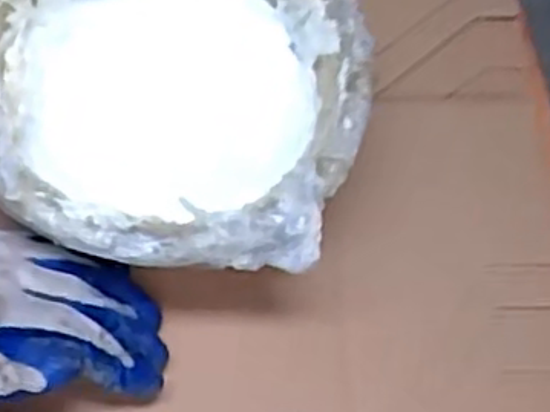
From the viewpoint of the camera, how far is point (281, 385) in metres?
0.459

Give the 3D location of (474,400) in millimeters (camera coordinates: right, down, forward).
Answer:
(93, 93, 478)

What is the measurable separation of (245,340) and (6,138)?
151mm

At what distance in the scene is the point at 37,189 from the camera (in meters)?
0.401

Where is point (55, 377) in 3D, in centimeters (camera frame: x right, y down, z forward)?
(-9.0, 7.1, 38.0)

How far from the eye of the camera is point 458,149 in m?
0.525

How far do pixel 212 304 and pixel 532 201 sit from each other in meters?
0.181

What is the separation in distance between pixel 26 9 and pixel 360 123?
17.4cm

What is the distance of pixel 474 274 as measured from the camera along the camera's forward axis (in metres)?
0.496

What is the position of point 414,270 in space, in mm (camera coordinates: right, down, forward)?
(68, 32, 491)

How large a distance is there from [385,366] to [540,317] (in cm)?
8.3

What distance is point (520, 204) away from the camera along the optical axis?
1.707ft

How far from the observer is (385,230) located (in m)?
0.496

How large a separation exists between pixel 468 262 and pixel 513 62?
0.131 m

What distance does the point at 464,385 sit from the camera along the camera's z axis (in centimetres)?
47.9

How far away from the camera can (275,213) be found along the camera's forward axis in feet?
1.347

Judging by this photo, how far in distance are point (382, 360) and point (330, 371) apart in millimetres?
26

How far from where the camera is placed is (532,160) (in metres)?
0.536
